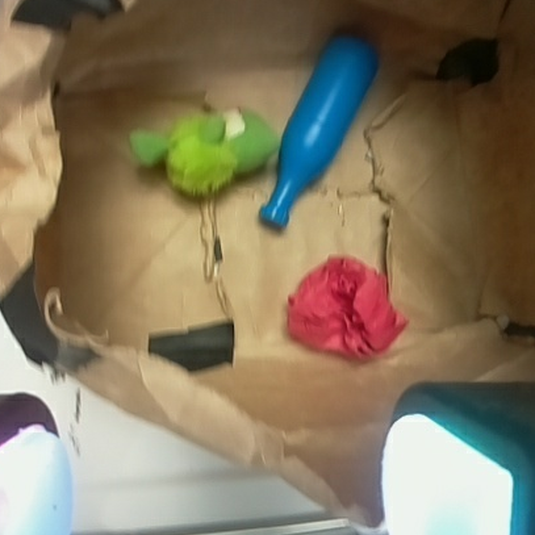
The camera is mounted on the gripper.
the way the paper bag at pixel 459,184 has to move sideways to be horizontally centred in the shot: left.
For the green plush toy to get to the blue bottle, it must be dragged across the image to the right.
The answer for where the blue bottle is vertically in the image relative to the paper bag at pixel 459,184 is up.
